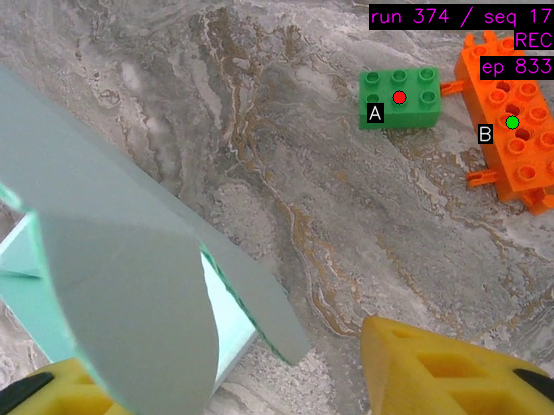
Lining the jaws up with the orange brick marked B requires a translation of 0.130 m right and 0.035 m up.
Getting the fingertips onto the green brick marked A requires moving 0.074 m right, 0.045 m up and 0.146 m forward.
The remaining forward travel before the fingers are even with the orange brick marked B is 0.120 m.
